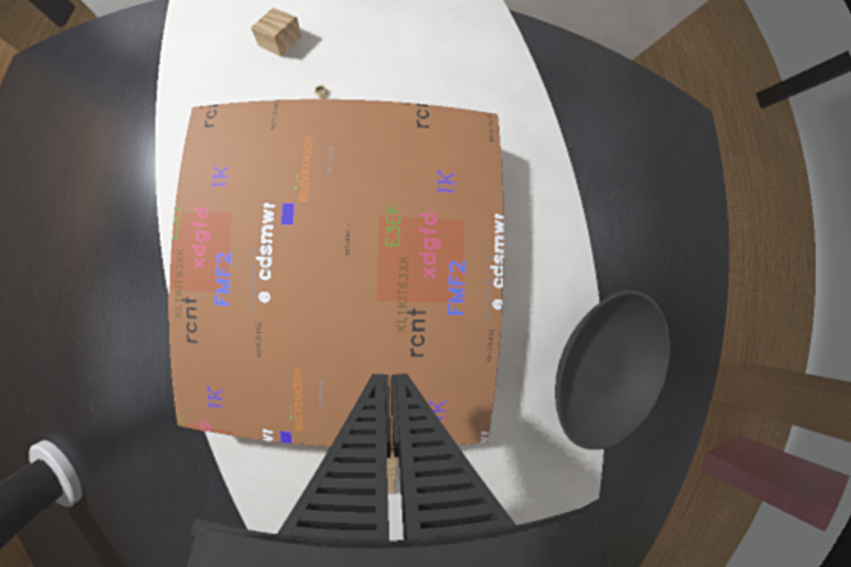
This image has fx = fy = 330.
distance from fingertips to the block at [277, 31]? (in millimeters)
Approx. 278 mm
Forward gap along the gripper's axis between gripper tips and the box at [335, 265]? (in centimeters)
Approx. 8.5 cm
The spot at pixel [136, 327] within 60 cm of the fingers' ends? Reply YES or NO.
YES
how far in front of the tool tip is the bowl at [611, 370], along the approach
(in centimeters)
Approx. 8.7 cm
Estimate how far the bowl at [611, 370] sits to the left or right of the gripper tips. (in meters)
0.224 m right
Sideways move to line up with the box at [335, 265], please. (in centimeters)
3.0 cm left
